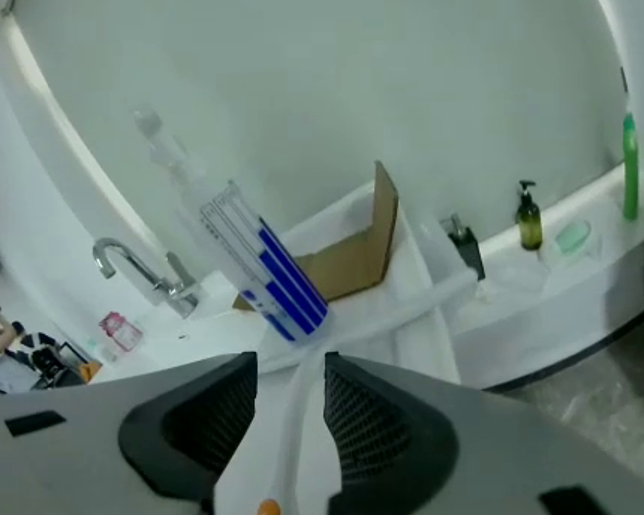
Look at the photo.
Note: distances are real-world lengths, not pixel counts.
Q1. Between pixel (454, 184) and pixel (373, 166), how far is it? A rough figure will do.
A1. About 8 inches

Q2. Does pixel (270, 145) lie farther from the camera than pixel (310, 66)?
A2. Yes

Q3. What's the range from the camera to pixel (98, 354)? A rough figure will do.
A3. About 20 inches

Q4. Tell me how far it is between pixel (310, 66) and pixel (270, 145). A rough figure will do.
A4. About 8 inches

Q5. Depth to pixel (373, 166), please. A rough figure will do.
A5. About 19 inches

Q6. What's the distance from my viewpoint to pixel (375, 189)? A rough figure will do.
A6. About 12 inches

